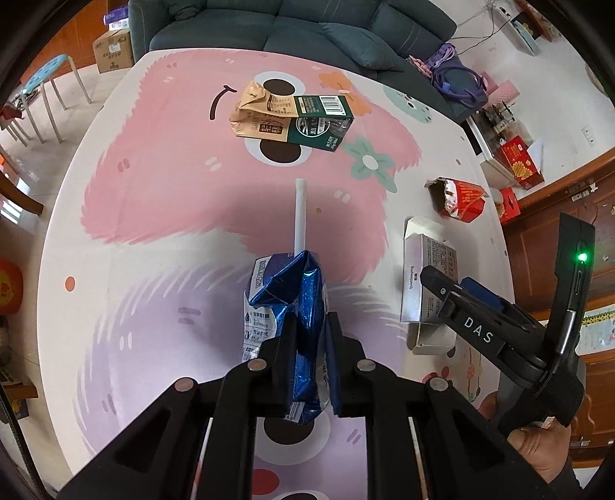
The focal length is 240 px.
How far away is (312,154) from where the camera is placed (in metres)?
0.219

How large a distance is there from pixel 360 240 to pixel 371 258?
19mm

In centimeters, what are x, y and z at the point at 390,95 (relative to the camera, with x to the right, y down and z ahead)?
(14.4, -28.2, 31.5)

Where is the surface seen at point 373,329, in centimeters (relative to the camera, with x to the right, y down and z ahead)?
(5.7, 5.9, 19.1)

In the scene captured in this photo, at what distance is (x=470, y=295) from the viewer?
0.434 ft

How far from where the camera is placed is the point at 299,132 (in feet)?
0.653

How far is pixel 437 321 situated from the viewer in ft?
0.627

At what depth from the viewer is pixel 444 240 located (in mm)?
253

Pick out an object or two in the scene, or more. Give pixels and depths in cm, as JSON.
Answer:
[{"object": "crumpled blue milk carton", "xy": [309, 307], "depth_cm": 11.0}]

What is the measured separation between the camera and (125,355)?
12.4 centimetres

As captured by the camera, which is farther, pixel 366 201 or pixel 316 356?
pixel 366 201

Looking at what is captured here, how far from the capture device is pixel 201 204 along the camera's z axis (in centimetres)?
17.2

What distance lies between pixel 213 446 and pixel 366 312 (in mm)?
171

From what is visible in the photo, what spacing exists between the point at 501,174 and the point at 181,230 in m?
1.806

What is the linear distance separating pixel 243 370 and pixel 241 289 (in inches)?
4.02

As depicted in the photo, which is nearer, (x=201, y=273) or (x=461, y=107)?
(x=201, y=273)

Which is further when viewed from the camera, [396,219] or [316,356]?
[396,219]

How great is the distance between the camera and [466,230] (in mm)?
276
